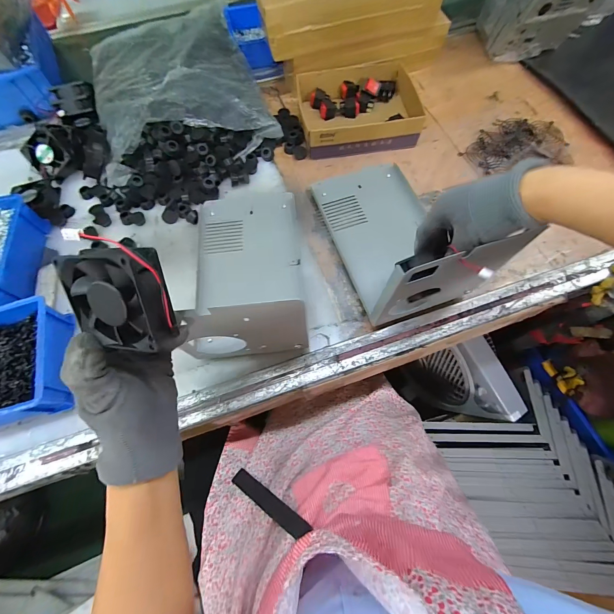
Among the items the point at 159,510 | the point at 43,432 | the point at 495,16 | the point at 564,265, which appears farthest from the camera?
the point at 495,16

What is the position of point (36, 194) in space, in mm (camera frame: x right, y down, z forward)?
(-459, -192, 511)

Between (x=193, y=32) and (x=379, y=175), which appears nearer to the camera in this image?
(x=379, y=175)

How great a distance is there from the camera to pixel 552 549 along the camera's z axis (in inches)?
23.50

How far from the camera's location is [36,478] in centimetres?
36.9

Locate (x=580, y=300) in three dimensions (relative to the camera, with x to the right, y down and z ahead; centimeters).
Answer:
(48.1, -1.2, 53.0)

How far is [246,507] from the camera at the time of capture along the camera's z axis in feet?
1.414

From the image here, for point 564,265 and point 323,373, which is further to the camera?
point 564,265

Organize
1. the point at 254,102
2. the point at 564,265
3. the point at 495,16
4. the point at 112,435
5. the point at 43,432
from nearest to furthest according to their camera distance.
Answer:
the point at 112,435 → the point at 43,432 → the point at 564,265 → the point at 254,102 → the point at 495,16

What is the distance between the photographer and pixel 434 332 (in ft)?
1.391

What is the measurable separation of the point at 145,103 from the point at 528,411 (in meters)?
0.946

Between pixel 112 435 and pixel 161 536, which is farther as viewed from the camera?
pixel 161 536

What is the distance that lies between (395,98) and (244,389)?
23.48 inches

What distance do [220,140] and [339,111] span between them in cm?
23.3

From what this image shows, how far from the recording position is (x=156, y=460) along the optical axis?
25.0 centimetres

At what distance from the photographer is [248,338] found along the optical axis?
15.06 inches

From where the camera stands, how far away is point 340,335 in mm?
427

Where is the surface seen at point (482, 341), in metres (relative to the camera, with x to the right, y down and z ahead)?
(0.390, 0.076, 0.670)

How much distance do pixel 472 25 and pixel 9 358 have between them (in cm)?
104.7

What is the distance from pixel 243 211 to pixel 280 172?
0.361ft

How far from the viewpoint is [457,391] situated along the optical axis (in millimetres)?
771

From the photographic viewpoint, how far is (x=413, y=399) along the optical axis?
0.990m

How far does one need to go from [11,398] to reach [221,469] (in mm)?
294
